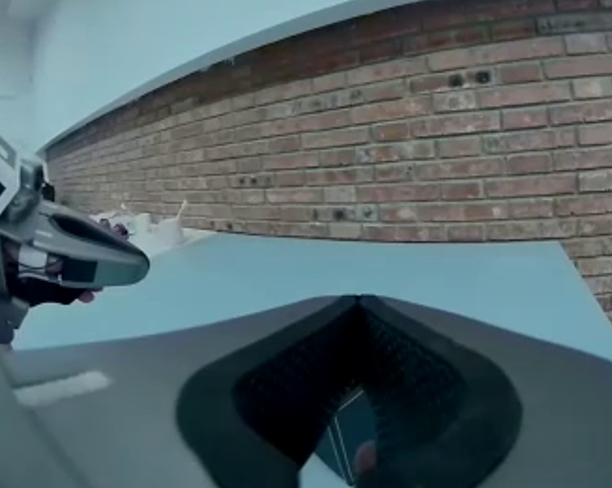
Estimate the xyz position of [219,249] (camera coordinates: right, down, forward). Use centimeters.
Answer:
(-28.6, 2.4, 97.0)

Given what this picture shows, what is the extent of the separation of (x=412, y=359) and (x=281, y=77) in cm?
92.2

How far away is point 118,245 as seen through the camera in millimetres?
223

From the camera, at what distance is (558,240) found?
54.8cm

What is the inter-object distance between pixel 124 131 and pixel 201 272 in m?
1.232

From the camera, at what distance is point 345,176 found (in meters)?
0.803

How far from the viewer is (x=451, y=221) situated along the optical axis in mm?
681

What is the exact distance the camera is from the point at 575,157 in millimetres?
460

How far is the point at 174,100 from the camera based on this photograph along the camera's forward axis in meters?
1.132

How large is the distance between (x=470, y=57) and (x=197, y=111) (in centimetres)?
102.9

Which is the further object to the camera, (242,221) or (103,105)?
(103,105)

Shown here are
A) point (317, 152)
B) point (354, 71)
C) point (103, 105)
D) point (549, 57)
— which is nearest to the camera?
point (549, 57)

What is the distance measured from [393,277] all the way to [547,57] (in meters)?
0.637

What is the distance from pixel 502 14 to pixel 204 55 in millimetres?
915

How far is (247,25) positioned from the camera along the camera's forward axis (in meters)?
0.667

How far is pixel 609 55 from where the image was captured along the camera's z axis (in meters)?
0.320

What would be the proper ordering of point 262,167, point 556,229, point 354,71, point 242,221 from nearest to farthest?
1. point 556,229
2. point 354,71
3. point 262,167
4. point 242,221

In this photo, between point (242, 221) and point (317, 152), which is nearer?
point (317, 152)

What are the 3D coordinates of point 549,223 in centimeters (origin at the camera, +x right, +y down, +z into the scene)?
(58.7, -1.5, 54.8)

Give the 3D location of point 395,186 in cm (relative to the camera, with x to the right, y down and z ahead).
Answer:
(24.2, -15.1, 73.1)

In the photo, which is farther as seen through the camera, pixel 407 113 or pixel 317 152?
pixel 317 152

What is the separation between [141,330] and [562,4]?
1163 mm

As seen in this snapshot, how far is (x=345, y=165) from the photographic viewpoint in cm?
79.1
